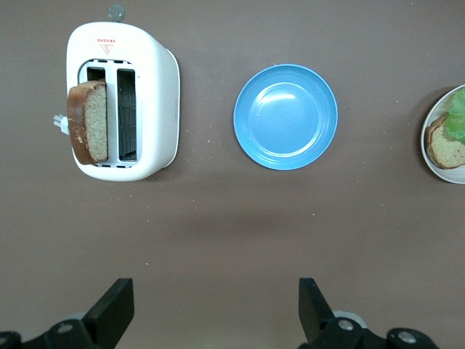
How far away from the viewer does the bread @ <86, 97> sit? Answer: It's 33.2 centimeters away.
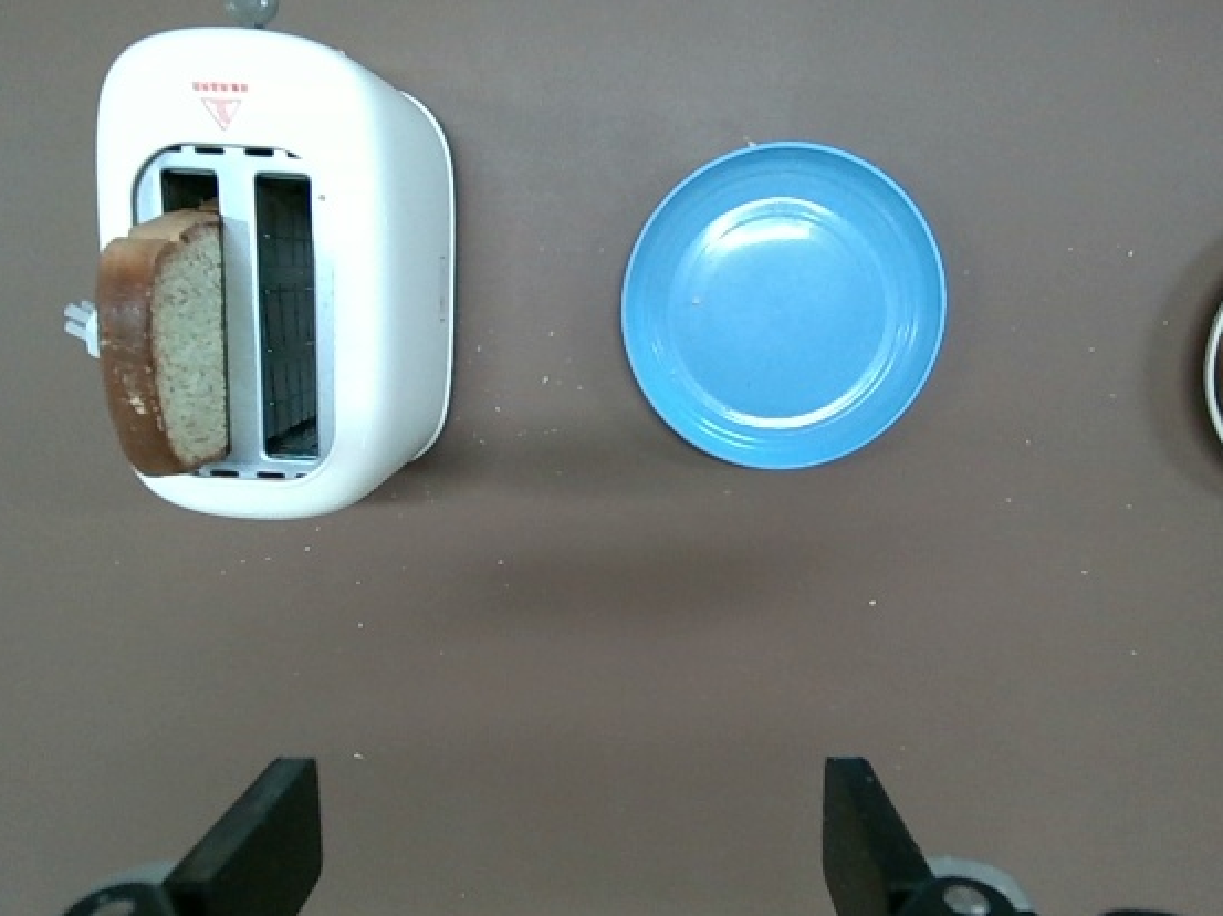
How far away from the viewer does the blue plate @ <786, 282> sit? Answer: It's 53.4 centimeters away.
